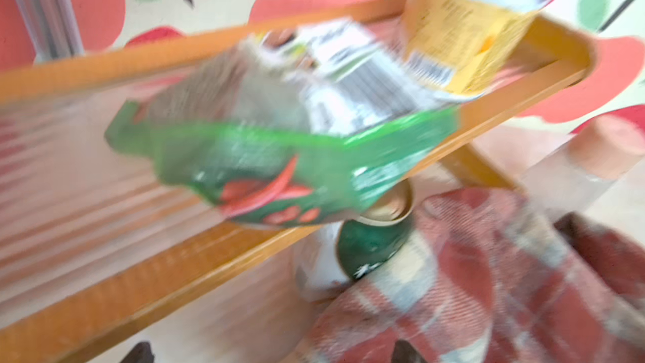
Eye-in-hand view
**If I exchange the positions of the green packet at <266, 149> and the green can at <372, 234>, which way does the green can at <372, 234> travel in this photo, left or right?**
Left

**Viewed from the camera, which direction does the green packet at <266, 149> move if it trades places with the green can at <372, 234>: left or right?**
Right

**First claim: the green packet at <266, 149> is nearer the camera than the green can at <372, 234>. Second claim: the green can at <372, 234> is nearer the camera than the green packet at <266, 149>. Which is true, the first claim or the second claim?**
The first claim

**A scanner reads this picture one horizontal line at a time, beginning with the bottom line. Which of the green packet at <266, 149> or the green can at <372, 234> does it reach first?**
The green can

